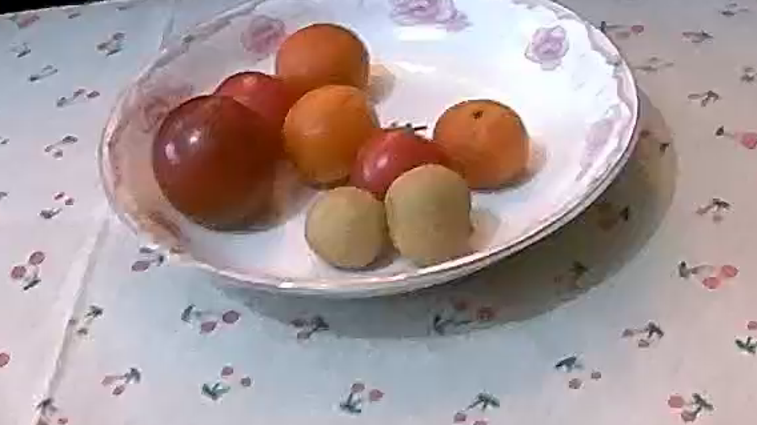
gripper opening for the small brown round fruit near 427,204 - 1 in.
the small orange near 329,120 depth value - 13 in.
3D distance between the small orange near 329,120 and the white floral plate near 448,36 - 3 in.
